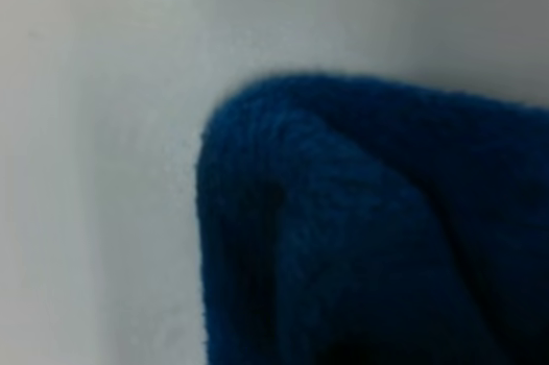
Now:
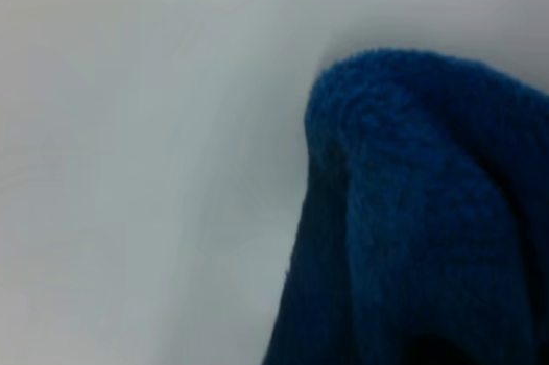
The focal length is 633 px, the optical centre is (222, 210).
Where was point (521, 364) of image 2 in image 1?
on the gripper
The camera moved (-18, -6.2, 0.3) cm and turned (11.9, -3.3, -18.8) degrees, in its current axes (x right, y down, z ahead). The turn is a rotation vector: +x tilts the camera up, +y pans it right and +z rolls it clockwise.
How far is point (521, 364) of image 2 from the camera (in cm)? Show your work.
In image 1: it moves with the camera, so can't triangulate
Depth ≈ 10.7 cm
